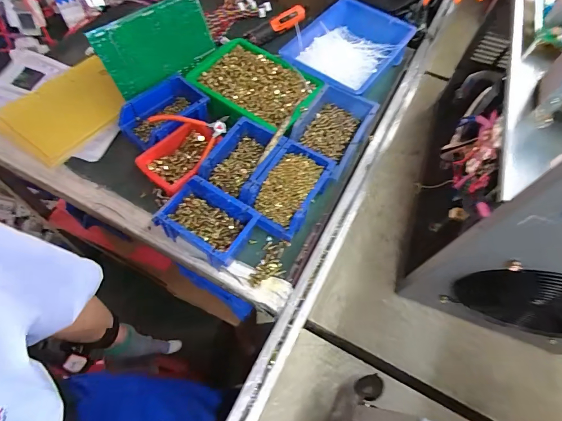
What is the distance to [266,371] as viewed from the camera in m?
0.53

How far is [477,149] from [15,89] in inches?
36.83

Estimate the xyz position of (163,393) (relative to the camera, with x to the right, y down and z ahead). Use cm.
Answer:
(-17.5, 27.2, 49.7)

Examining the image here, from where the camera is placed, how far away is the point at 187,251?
57.3 centimetres

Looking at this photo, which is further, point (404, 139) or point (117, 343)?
point (404, 139)

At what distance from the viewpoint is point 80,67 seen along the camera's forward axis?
2.475 ft

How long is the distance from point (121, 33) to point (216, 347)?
1.06 m

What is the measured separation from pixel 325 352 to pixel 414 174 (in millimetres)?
411

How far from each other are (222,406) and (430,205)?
531mm

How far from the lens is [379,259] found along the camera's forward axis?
0.62 meters

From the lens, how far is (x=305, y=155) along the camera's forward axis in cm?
62.3

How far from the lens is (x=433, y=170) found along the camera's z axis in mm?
703

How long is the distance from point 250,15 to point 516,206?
852mm

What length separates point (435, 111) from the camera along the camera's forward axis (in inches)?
30.55

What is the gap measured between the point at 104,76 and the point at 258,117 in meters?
0.39

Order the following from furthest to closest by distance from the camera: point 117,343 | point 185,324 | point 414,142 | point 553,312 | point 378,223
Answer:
point 185,324
point 414,142
point 378,223
point 117,343
point 553,312

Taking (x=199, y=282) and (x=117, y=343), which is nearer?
(x=117, y=343)

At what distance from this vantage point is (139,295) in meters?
1.34

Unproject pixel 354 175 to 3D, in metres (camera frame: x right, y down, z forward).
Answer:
(0.156, -0.073, 0.711)

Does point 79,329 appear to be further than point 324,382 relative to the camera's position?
No

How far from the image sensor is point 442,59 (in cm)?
84.9

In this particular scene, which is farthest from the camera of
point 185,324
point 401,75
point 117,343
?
point 185,324

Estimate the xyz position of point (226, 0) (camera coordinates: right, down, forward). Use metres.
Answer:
(-0.150, -0.574, 0.915)
